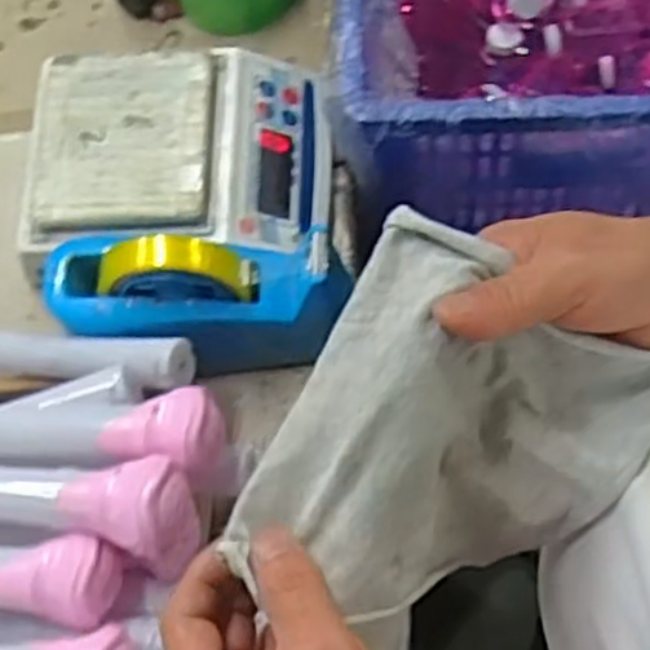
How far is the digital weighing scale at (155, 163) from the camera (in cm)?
72.5
